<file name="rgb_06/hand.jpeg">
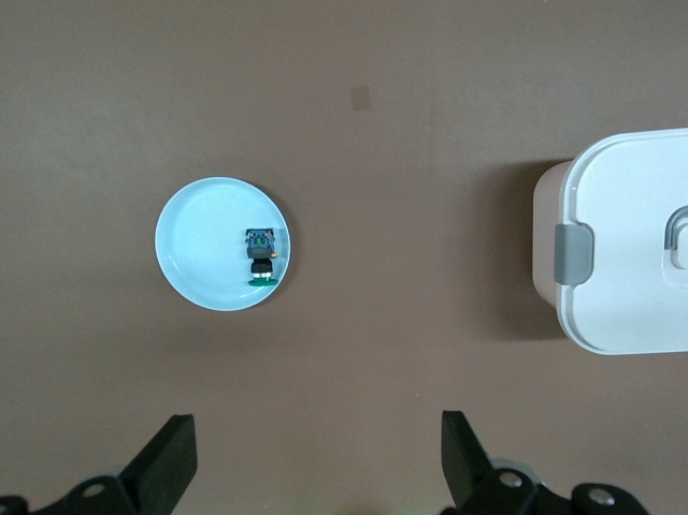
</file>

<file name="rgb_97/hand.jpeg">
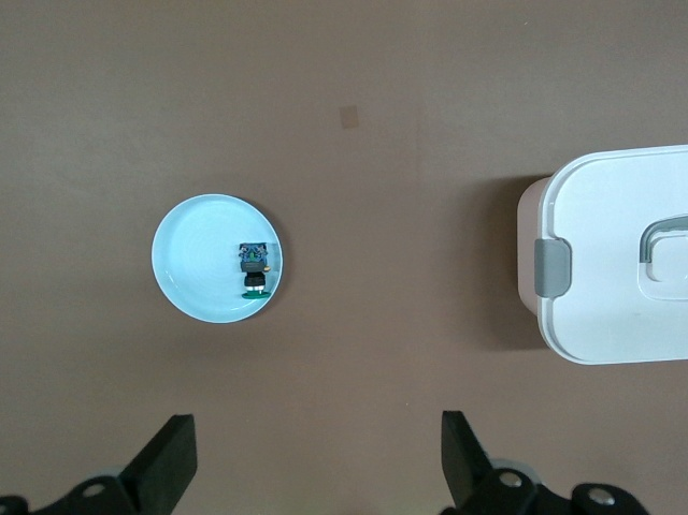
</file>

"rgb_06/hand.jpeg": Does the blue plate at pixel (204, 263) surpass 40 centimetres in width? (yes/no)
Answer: no
